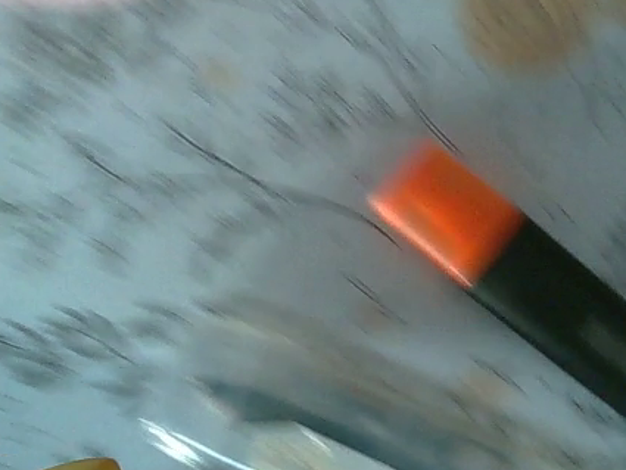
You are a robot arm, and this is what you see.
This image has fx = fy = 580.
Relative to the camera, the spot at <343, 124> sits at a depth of 7 in.
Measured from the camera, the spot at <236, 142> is 7 in away.
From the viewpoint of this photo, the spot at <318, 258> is 7 in away.
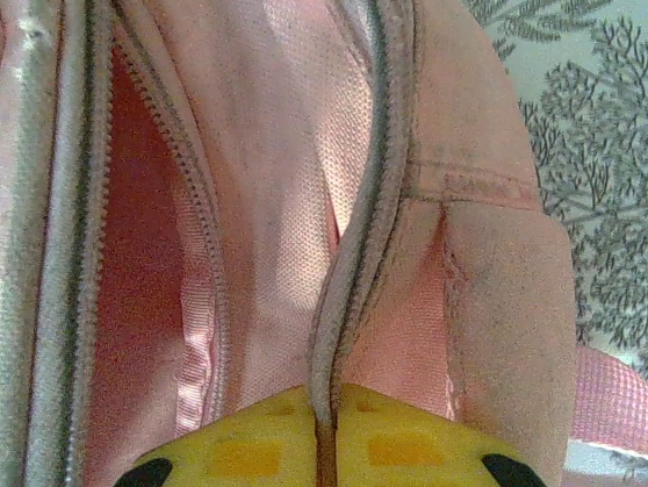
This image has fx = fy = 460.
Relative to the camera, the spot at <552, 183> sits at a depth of 5 in.
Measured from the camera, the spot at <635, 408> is 5 in away.
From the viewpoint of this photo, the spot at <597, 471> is 5 in away.
